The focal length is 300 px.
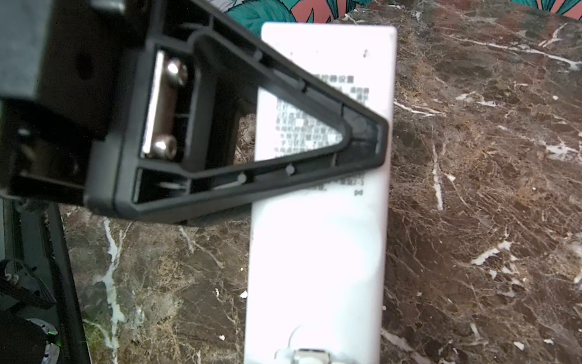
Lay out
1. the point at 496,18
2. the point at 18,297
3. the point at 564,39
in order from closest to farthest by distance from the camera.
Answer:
the point at 18,297, the point at 564,39, the point at 496,18

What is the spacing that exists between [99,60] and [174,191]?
1.44 inches

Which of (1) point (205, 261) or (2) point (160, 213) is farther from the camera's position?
(1) point (205, 261)

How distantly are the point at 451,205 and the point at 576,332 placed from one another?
0.409 feet

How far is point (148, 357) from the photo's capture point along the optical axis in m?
0.231

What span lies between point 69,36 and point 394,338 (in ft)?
0.774

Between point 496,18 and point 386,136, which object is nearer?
point 386,136

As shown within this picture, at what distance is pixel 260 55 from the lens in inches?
3.81

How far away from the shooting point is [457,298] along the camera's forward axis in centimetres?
22.2

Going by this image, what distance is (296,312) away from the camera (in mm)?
96

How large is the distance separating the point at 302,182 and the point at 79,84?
2.45 inches

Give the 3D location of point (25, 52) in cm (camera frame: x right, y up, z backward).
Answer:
(-5.7, 2.5, -6.8)

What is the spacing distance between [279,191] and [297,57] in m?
0.045

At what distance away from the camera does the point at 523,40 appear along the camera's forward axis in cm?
42.7

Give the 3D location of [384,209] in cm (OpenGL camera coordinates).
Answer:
(3.2, -0.9, -10.1)

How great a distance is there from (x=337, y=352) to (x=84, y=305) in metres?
0.282

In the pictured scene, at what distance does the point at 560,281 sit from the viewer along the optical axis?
21.8 cm

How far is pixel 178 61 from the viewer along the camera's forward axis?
0.091 metres

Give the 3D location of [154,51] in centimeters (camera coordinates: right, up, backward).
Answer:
(-3.8, 3.3, -8.9)

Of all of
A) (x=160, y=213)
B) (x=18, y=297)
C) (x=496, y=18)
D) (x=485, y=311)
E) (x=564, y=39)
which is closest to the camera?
(x=160, y=213)

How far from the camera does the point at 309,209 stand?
0.331ft

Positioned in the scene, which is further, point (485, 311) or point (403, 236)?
point (403, 236)

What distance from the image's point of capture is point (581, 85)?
1.157ft
